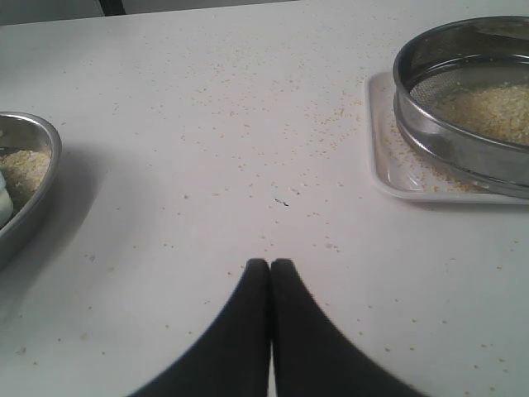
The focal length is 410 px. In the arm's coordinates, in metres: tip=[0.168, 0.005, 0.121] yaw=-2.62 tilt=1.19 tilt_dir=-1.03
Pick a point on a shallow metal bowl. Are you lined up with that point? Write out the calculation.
Shallow metal bowl: at (25, 131)
Going straight down, the gripper lands: below the image
Error right in the image ≈ -0.236 m
Error up in the image ≈ 0.256 m
Image right, in the arm's axes = (cos(yaw), sin(yaw)) = (cos(-2.62), sin(-2.62)) = (-0.867, -0.498)
Image up, in the arm's axes = (-sin(yaw), cos(yaw)) = (0.498, -0.867)
Move = error right · image right + error up · image up = -0.236 · (-0.867, -0.498) + 0.256 · (0.498, -0.867) = (0.332, -0.104) m
Target = tip + move = (0.168, 0.005) + (0.332, -0.104) = (0.500, -0.099) m
Distance to move = √(0.332² + (-0.104)²) = 0.348 m
Lined up (within 0.02 m)? 0.348 ≥ 0.02, so no
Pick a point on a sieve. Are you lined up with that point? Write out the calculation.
Sieve: at (482, 53)
Going straight down, the gripper lands: below the image
Error right in the image ≈ 0.214 m
Error up in the image ≈ 0.326 m
Image right, in the arm's axes = (cos(yaw), sin(yaw)) = (cos(-2.62), sin(-2.62)) = (-0.867, -0.498)
Image up, in the arm's axes = (-sin(yaw), cos(yaw)) = (0.498, -0.867)
Move = error right · image right + error up · image up = 0.214 · (-0.867, -0.498) + 0.326 · (0.498, -0.867) = (-0.023, -0.389) m
Target = tip + move = (0.168, 0.005) + (-0.023, -0.389) = (0.145, -0.384) m
Distance to move = √((-0.023)² + (-0.389)²) = 0.390 m
Lined up (within 0.02 m)? 0.390 ≥ 0.02, so no
